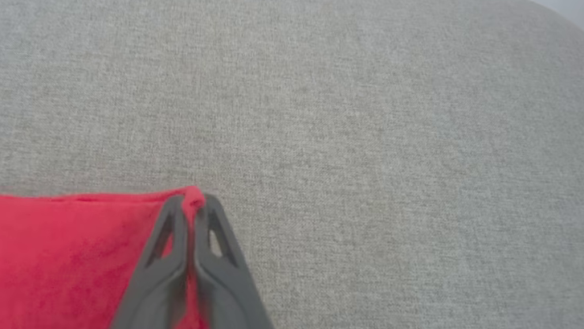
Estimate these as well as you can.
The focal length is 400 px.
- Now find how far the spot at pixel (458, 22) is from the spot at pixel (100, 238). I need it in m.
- 0.271 metres
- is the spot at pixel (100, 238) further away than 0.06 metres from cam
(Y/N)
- Y
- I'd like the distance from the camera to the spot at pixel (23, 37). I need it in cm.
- 18.5 centimetres
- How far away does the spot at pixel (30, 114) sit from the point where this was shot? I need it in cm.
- 16.1 centimetres
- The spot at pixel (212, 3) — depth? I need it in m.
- 0.239 metres
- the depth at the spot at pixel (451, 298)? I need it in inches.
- 6.9 inches
